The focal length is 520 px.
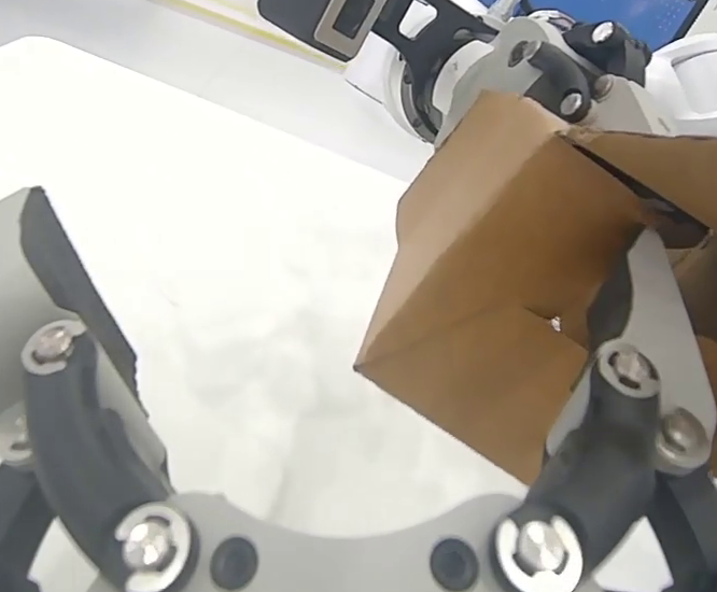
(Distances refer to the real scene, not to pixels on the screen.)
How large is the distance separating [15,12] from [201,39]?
32.59 inches

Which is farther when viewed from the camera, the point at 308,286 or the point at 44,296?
the point at 308,286

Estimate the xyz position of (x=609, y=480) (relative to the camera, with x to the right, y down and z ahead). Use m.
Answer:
(0.033, 0.024, 0.072)

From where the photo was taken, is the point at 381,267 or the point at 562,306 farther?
the point at 381,267

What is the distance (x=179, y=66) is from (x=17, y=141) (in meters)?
1.917

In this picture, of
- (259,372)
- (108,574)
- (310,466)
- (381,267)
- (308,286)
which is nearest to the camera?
(108,574)

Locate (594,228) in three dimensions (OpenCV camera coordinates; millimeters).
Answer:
(54, -15, 117)

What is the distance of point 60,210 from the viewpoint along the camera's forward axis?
397 mm

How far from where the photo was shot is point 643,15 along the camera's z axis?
264.4 centimetres

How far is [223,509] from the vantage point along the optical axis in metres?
0.070

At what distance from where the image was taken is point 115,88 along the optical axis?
555 millimetres

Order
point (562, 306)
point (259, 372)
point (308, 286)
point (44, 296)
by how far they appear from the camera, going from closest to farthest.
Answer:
point (44, 296) → point (562, 306) → point (259, 372) → point (308, 286)

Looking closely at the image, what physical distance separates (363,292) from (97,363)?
0.405 meters

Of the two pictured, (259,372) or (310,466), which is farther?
(259,372)

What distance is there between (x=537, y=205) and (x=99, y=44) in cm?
236.5

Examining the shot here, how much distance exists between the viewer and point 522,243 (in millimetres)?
122

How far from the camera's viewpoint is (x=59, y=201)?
402 millimetres

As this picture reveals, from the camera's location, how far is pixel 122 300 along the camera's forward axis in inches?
14.37

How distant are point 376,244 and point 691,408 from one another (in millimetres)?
472

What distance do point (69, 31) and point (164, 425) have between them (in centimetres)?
224.7

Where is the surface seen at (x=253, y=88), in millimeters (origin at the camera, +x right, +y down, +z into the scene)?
(-476, -928, 2209)

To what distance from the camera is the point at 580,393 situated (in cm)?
8.7

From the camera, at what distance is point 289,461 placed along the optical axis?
0.337 meters
